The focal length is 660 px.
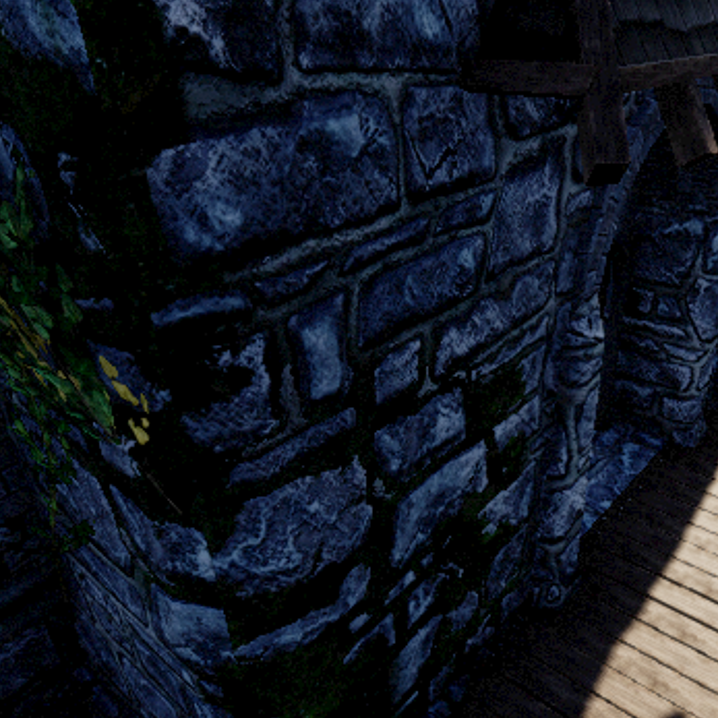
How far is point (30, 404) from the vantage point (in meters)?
3.66

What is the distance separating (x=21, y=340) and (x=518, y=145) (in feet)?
9.10

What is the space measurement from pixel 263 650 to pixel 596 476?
5181 mm

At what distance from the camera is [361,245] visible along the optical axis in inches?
124

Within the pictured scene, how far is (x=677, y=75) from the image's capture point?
133 inches

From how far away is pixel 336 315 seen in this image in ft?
10.4

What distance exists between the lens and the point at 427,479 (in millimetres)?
4137

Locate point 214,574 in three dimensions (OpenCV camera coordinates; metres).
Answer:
(-0.67, 1.04, 3.24)

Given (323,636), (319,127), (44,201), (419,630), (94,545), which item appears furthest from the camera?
(419,630)

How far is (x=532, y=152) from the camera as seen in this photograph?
13.0 ft

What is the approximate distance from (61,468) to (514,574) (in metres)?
3.69

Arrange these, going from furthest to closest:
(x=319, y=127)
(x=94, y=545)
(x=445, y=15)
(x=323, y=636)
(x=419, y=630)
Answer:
(x=419, y=630) → (x=94, y=545) → (x=323, y=636) → (x=445, y=15) → (x=319, y=127)

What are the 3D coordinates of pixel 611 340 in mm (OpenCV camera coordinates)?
(3106, -217, 7770)

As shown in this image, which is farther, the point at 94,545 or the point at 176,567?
the point at 94,545

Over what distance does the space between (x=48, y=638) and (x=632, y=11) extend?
19.8 ft

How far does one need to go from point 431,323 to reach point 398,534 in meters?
1.35

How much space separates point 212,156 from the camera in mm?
2508

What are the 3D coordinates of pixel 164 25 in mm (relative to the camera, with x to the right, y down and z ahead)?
(-604, -1064, 2295)

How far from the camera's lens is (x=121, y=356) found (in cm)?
281

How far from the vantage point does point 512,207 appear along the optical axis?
3.97 meters

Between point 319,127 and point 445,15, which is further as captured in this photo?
point 445,15

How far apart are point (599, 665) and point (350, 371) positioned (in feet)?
12.7

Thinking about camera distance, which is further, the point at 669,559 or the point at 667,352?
the point at 667,352
